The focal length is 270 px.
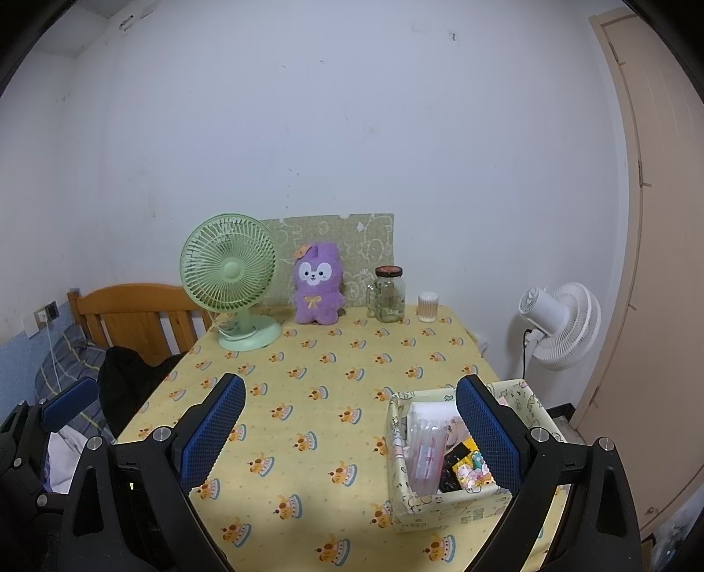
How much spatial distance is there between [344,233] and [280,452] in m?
0.585

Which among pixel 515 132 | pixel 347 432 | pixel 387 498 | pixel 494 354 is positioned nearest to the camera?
pixel 387 498

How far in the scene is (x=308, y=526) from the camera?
0.759 ft

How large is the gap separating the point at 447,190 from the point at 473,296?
13.55 inches

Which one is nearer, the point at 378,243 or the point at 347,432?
the point at 347,432

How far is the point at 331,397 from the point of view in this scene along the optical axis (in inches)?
17.97

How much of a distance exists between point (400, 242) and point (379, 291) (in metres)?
0.168

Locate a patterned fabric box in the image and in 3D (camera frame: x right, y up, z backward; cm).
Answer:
(445, 502), at (8.1, -17.0, -17.4)

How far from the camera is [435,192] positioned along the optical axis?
697mm

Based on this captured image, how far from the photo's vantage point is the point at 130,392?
0.659m

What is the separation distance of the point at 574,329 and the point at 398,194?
2.097 feet

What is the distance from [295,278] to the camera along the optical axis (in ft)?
2.399

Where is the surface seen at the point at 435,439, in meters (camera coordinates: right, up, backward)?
(0.095, -0.153, -0.263)

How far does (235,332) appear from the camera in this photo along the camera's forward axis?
2.099 ft

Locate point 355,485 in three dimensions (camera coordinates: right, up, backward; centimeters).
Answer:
(0.7, -23.5, -28.9)

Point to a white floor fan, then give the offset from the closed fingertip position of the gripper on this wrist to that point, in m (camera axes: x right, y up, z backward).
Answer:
(559,326), offset (0.617, -0.036, -0.495)

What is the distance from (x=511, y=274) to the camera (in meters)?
0.776

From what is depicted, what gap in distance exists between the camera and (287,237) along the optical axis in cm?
75.3

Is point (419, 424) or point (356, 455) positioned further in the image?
point (356, 455)

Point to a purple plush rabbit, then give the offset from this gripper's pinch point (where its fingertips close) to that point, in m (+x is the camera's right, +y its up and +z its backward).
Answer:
(317, 284), offset (-0.085, 0.081, -0.569)
